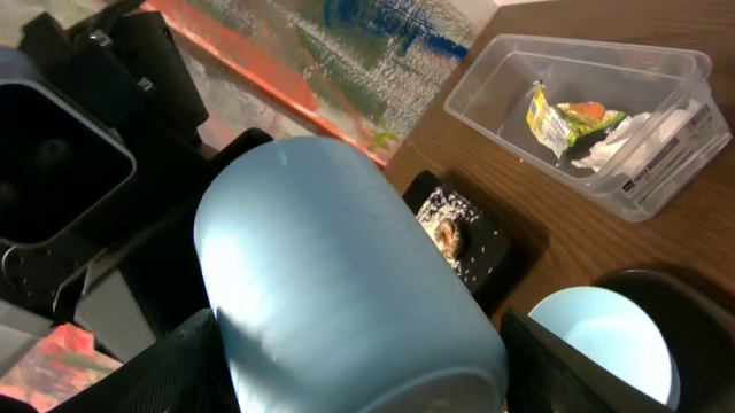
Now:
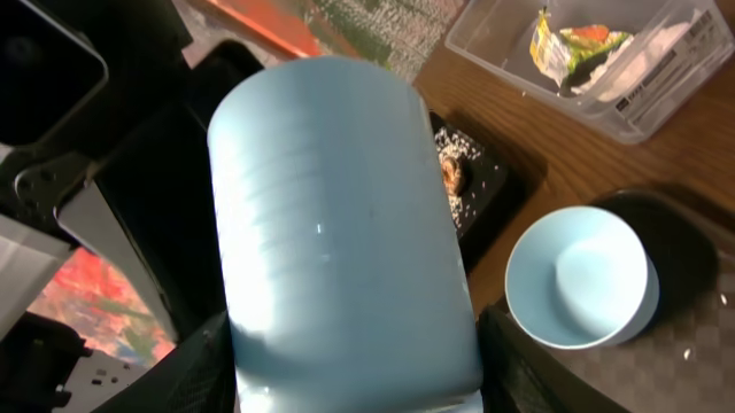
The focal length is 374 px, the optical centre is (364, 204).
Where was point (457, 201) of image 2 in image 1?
[455, 264]
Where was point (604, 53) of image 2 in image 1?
[602, 130]
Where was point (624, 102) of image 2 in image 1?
[630, 184]
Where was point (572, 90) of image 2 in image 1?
[572, 163]
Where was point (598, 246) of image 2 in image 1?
[609, 326]
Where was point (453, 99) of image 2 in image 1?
[448, 158]
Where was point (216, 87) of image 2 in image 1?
moved
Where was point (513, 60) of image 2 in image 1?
[509, 126]
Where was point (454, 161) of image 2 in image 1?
[451, 222]
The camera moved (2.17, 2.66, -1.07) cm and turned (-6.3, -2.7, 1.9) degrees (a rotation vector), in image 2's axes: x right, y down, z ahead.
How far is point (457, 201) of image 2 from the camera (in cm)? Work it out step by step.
Match in image 1: (455, 264)
Lens distortion: small
With the camera's turn undone = (455, 264) rotated by (6.3, 2.7, -1.9) degrees = (474, 220)
Shift in y = 220 - 201 = 19 px
Pixels from centre = 220 - 204 = 16 px
Depth = (focal length × move down - pixels from centre × move ahead) / shift = (374 × 2.66 - 16 × (-1.07)) / 19 = (994.84 - (-17.12)) / 19 = 1011.96 / 19 = 53.3 cm
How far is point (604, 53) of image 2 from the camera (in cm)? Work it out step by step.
Match in image 1: (602, 130)
Lens distortion: small
With the camera's turn undone = (602, 130) rotated by (6.3, 2.7, -1.9) degrees = (632, 74)
Shift in x = 632 - 604 = 28 px
Pixels from centre = 632 - 364 = 268 px
Depth = (focal length × move right - pixels from centre × move ahead) / shift = (374 × 2.17 - 268 × (-1.07)) / 28 = (811.58 - (-286.76)) / 28 = 1098.34 / 28 = 39.2 cm
